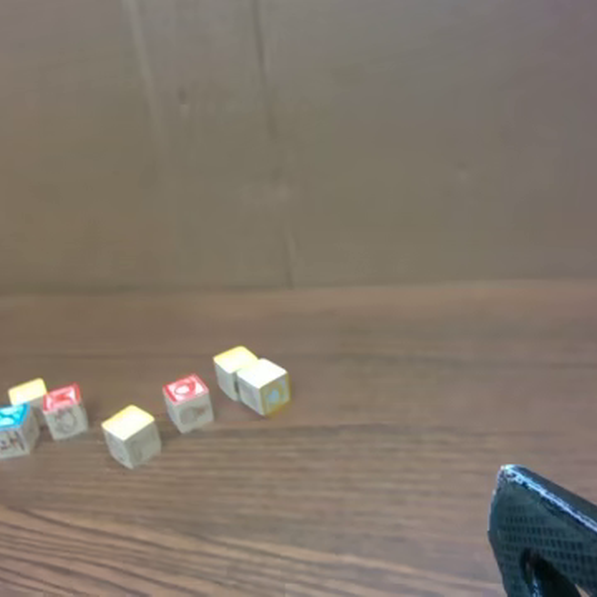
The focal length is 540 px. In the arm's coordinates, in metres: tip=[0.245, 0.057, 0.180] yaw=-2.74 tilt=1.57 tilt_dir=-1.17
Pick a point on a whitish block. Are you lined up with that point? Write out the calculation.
Whitish block: at (12, 428)
Where the gripper would land, going straight down: below the image
Error right in the image ≈ -0.204 m
Error up in the image ≈ 0.271 m
Image right, in the arm's axes = (cos(yaw), sin(yaw)) = (cos(-2.74), sin(-2.74)) = (-0.920, -0.391)
Image up, in the arm's axes = (-sin(yaw), cos(yaw)) = (0.391, -0.920)
Move = error right × image right + error up × image up = -0.204 × (-0.920, -0.391) + 0.271 × (0.391, -0.920) = (0.294, -0.170) m
Target = tip + move = (0.245, 0.057) + (0.294, -0.170) = (0.539, -0.113) m
Length of the move = √(0.294² + (-0.170)²) = 0.340 m
Lined up (within 0.02 m)? 0.340 ≥ 0.02, so no
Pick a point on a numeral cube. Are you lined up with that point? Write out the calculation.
Numeral cube: at (63, 408)
Where the gripper would land, going straight down: below the image
Error right in the image ≈ -0.166 m
Error up in the image ≈ 0.289 m
Image right, in the arm's axes = (cos(yaw), sin(yaw)) = (cos(-2.74), sin(-2.74)) = (-0.920, -0.391)
Image up, in the arm's axes = (-sin(yaw), cos(yaw)) = (0.391, -0.920)
Move = error right × image right + error up × image up = -0.166 × (-0.920, -0.391) + 0.289 × (0.391, -0.920) = (0.266, -0.201) m
Target = tip + move = (0.245, 0.057) + (0.266, -0.201) = (0.511, -0.144) m
Length of the move = √(0.266² + (-0.201)²) = 0.333 m
Lined up (within 0.02 m)? 0.333 ≥ 0.02, so no
